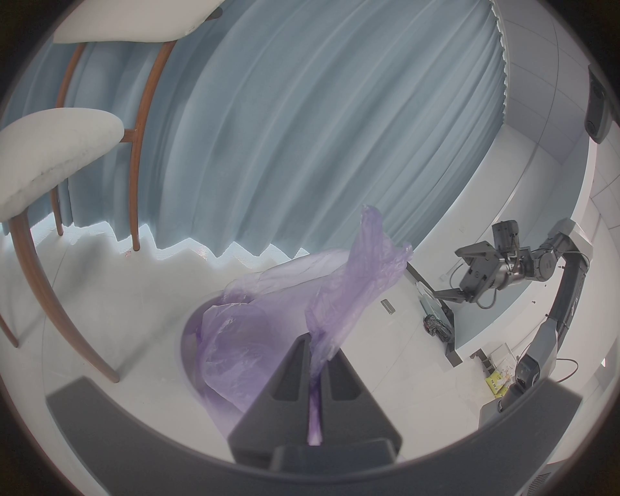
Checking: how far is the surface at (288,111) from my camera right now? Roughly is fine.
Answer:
431 millimeters
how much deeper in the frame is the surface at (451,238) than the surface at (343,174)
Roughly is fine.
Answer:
1042 millimeters
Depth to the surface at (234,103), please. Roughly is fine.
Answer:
346 millimeters
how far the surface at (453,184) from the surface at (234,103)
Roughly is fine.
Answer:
1883 millimeters
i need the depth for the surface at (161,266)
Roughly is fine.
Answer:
452 millimeters
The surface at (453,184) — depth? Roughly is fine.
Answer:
1269 millimeters
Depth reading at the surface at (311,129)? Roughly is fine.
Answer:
466 millimeters
